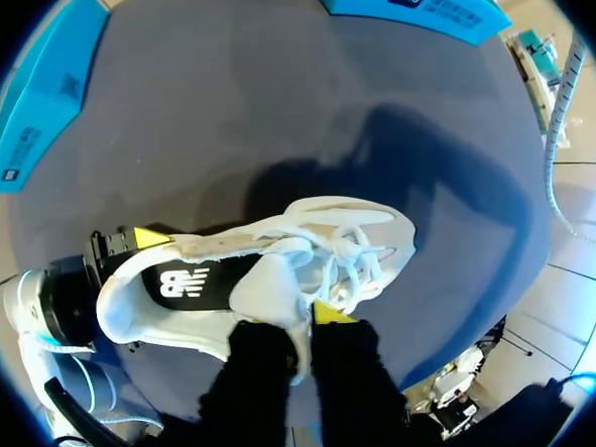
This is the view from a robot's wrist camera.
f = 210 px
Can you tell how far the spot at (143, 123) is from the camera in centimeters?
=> 18
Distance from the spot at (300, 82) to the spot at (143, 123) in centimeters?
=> 19
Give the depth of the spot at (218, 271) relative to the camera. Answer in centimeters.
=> 18
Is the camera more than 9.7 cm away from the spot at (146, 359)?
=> Yes.
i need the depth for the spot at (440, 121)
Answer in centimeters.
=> 22
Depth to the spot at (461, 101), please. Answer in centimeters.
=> 22
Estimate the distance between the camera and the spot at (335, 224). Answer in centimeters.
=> 15
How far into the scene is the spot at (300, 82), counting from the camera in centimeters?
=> 20
